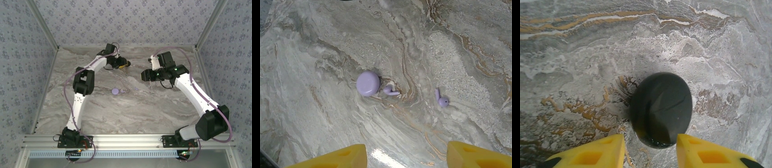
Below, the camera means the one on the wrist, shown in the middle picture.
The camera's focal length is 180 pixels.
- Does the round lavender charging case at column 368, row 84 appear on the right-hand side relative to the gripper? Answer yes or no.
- no
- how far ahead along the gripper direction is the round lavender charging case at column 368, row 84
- 23.2 cm
